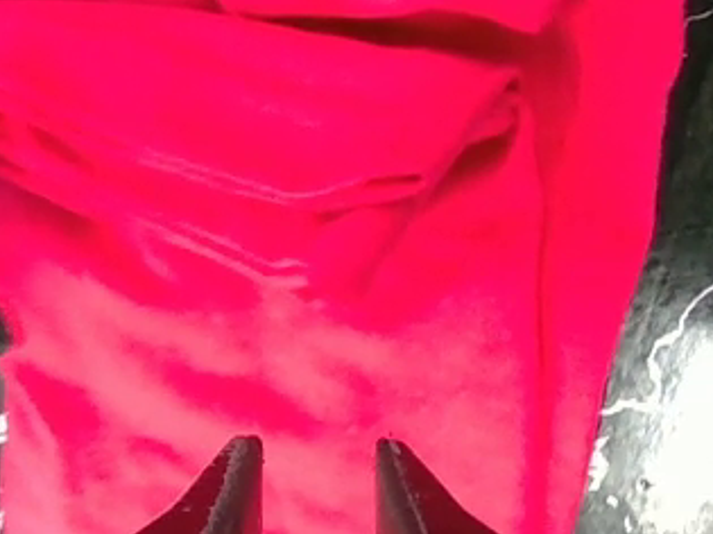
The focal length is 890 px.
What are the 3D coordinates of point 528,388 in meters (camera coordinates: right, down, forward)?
(0.037, 0.026, 0.190)

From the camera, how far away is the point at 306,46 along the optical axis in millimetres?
181

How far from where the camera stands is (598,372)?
0.190m

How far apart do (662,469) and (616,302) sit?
0.044m

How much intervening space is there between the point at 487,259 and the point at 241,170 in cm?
5.3

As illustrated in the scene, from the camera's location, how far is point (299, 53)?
0.180m

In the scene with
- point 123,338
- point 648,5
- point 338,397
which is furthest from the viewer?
point 123,338

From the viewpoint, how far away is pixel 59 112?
0.601ft

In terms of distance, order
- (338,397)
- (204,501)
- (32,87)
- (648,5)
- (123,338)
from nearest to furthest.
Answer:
1. (204,501)
2. (648,5)
3. (32,87)
4. (338,397)
5. (123,338)

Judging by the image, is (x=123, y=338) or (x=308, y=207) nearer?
(x=308, y=207)

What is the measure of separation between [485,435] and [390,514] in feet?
0.281

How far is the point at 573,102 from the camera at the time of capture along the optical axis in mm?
173

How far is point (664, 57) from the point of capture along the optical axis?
164 mm

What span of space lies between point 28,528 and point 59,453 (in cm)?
3.6

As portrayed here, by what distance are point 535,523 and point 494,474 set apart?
0.016m

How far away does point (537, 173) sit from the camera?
0.175 metres

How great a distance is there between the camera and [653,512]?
8.01 inches

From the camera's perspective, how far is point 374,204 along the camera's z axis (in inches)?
6.26

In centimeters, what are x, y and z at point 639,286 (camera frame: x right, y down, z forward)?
(6.0, 0.4, 19.0)

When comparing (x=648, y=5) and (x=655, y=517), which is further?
(x=655, y=517)

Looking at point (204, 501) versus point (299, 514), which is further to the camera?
point (299, 514)

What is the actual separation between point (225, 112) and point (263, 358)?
6.5 centimetres

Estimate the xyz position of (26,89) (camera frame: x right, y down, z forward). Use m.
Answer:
(-0.069, -0.037, 0.185)
